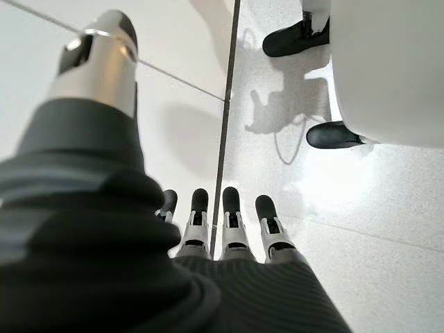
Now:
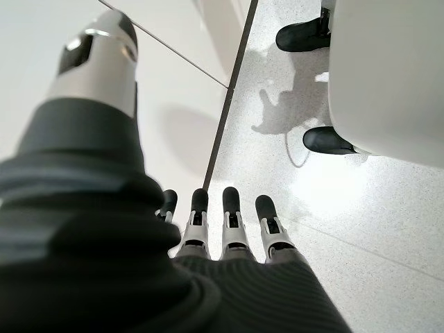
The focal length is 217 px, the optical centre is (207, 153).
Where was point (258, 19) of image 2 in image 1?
[242, 32]
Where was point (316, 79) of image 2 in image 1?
[306, 77]
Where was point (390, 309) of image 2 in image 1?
[426, 297]
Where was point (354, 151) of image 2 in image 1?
[361, 142]
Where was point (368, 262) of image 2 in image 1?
[394, 252]
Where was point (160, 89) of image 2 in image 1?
[161, 113]
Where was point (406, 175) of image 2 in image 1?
[415, 157]
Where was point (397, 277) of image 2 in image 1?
[427, 263]
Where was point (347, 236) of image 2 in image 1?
[369, 228]
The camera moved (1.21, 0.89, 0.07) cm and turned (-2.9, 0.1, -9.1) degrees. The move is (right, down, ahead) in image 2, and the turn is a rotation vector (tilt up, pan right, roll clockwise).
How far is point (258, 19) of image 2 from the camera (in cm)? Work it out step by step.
In image 1: (242, 32)
Lens distortion: too large to triangulate
Depth by eye ≈ 62.4 cm
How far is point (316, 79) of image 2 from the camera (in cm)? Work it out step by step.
In image 1: (306, 77)
Lens distortion: small
Without the rotation = (306, 77) rotated by (2.9, -0.1, 9.1) degrees = (319, 82)
Parallax in x = 319 - 316 = 3 px, too small to triangulate
Depth by eye ≈ 57.9 cm
